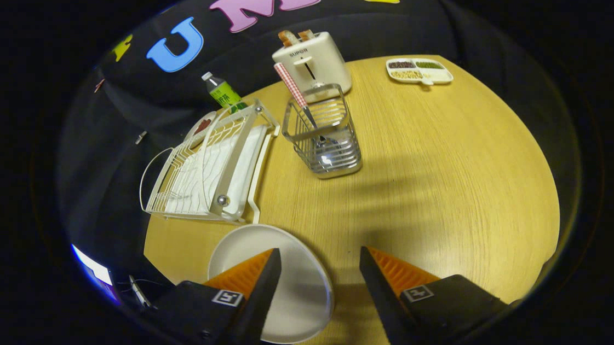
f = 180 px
(1) How far does the camera sit from the green-labelled bottle @ (223, 92)? Measure in inches. Digits only.
Solution: 16.4
(2) Depth of the cream toaster @ (313, 62) from the viewer? Measure in inches. Digits only.
Solution: 10.7
(3) What distance is the wooden table @ (447, 185) from the camera at? Measure in inches. Digits only.
Solution: 6.3
(4) Report the depth value at the white dish rack @ (211, 168). Measure in inches. Digits only.
Solution: 16.0
(5) The white plate @ (294, 288) — depth? Measure in inches. Digits only.
Solution: 6.6
